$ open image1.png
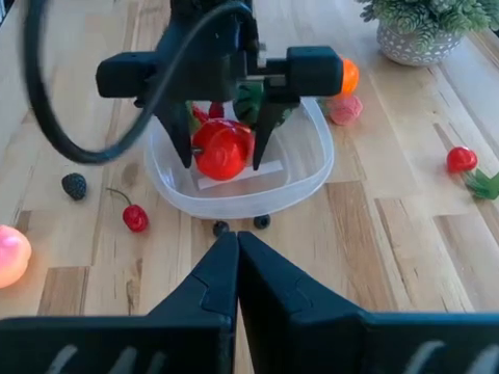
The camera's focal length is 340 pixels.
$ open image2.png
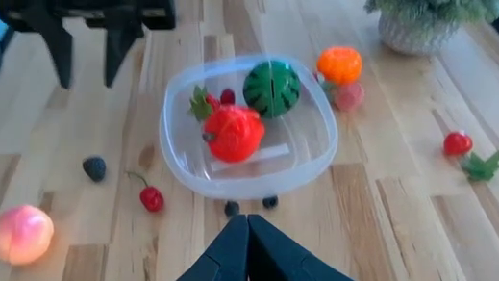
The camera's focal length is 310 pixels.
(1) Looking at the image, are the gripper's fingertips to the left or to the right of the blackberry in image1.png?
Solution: right
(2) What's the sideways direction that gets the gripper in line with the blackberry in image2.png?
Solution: left
